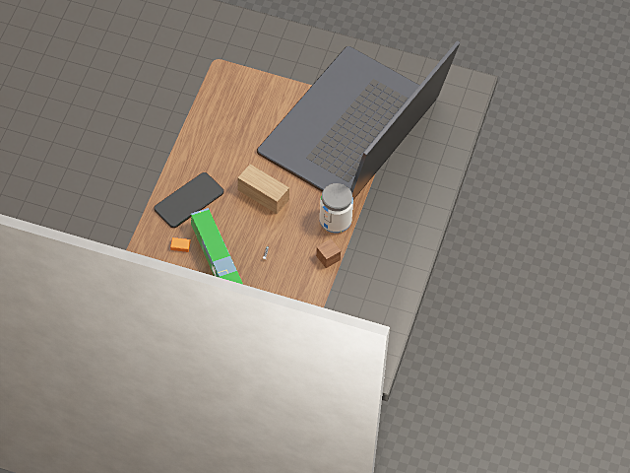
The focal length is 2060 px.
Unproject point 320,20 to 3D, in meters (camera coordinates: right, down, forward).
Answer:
(0.014, -0.574, 5.481)

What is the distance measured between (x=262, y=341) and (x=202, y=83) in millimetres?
902

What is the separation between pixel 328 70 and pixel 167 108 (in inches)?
14.49

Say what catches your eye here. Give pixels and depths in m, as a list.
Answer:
- block (180, 244): 4.329 m
- cube (328, 253): 4.299 m

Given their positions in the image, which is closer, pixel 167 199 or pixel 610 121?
pixel 167 199

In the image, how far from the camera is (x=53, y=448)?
4.565 meters

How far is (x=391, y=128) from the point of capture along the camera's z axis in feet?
14.023

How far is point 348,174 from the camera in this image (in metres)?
4.439

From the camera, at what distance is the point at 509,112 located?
17.491 feet

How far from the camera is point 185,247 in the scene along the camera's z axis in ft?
14.192

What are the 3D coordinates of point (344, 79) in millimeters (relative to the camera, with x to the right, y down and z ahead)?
(64, -348, 4578)

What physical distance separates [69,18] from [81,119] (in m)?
0.286

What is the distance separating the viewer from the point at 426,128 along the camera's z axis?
4525mm

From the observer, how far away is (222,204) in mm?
4403

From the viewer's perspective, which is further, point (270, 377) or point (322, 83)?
point (322, 83)

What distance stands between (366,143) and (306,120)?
143mm

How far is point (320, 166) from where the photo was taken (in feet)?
14.597
